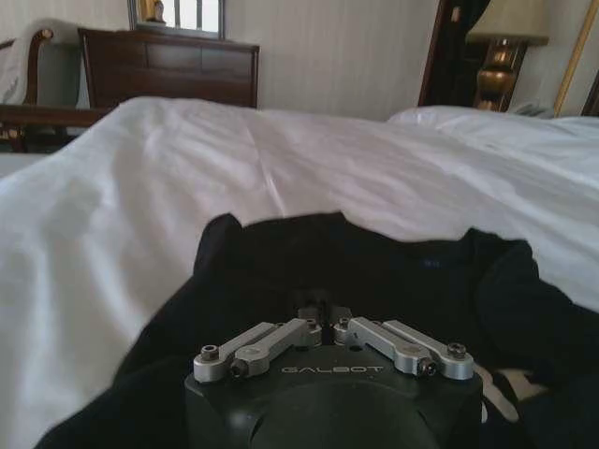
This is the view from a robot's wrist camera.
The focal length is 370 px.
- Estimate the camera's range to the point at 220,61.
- 260.1 cm
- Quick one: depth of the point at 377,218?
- 46.6 cm
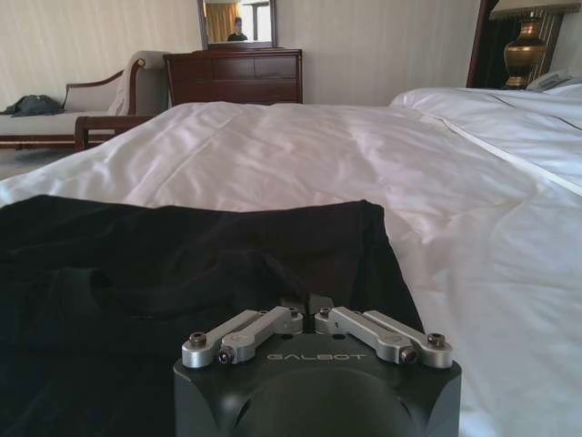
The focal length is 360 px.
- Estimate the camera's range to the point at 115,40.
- 339.6 cm
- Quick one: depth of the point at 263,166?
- 72.8 cm
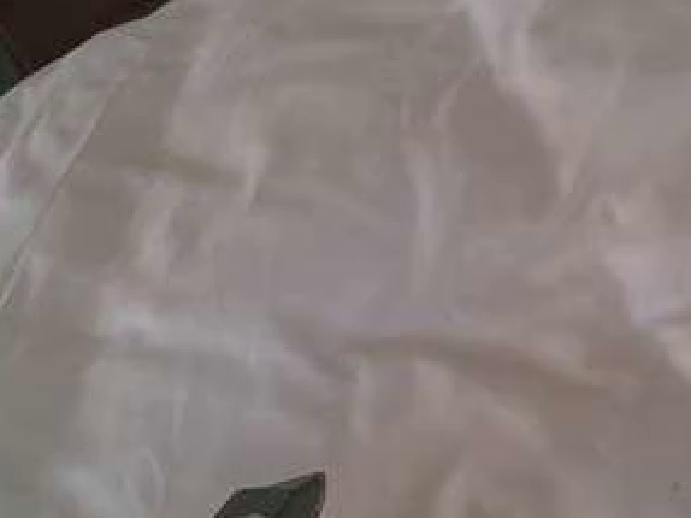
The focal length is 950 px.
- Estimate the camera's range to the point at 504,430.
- 33.6 cm
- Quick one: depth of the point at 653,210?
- 37.9 cm
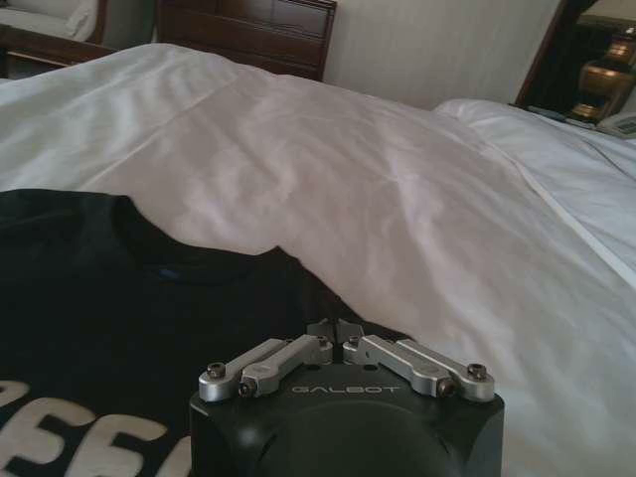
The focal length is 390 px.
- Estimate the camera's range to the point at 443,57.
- 302.8 cm
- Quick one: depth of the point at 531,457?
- 27.0 cm
